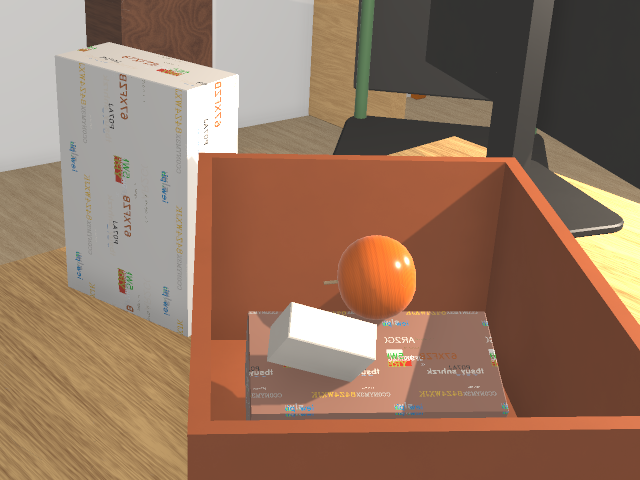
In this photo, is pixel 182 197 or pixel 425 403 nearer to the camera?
pixel 425 403

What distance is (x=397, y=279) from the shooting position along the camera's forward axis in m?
0.710

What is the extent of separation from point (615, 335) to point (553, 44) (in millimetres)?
563

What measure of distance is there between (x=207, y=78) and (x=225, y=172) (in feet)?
0.259

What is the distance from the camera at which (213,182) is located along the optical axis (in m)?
0.827

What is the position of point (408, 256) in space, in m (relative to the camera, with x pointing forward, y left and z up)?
(0.724, -0.062, -0.012)

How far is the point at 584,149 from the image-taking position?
3.514ft

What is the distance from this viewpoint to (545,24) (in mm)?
1098

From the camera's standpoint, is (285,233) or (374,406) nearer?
(374,406)

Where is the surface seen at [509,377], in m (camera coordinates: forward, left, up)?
(0.827, -0.152, -0.110)

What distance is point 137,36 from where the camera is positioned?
2292 mm

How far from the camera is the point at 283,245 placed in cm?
85.6

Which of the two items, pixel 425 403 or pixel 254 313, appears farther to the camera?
pixel 254 313

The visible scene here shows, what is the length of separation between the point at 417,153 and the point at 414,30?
949mm

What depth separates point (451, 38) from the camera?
51.61 inches

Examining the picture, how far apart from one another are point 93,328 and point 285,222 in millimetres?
200

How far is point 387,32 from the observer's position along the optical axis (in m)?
2.243
